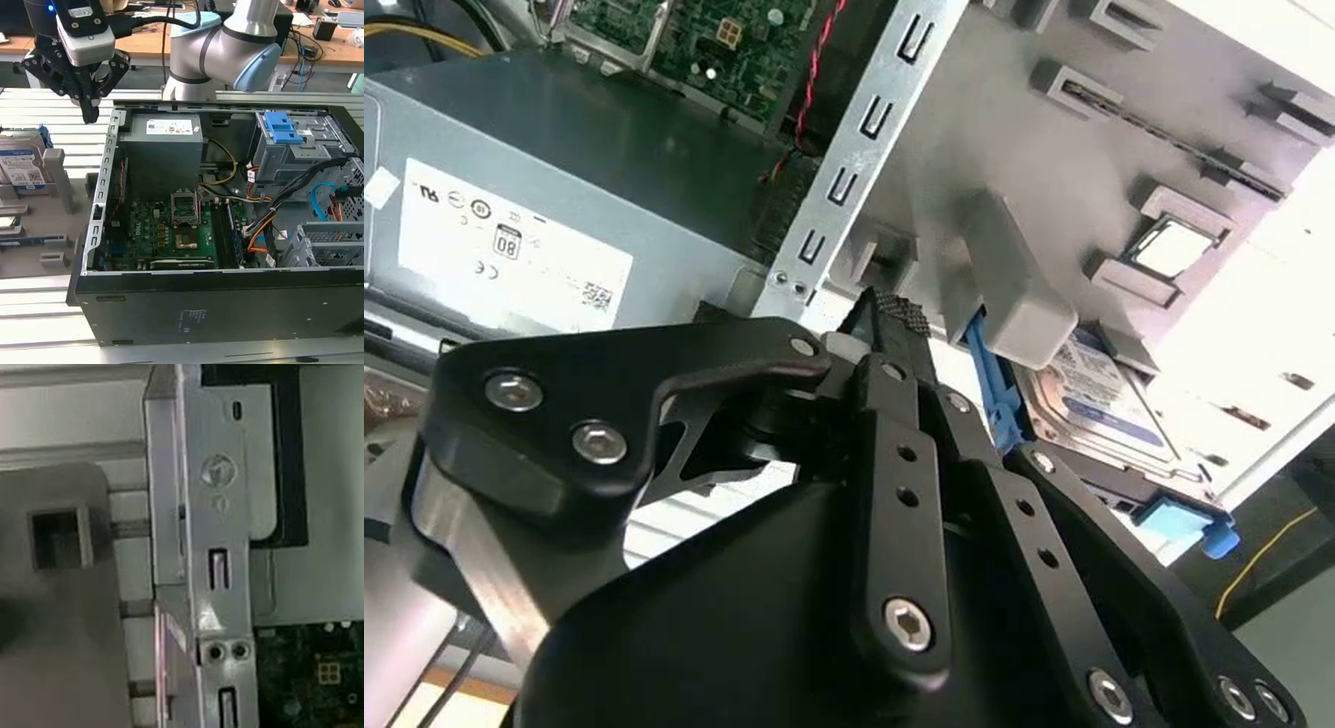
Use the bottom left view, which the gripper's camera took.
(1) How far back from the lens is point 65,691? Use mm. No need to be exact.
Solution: 372 millimetres
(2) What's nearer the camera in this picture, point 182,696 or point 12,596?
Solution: point 182,696
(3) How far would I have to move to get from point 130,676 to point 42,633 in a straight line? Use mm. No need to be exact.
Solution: 48 millimetres
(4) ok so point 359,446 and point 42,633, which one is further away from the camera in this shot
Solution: point 42,633
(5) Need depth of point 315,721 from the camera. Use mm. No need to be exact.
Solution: 371 millimetres
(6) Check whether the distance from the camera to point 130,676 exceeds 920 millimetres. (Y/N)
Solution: N
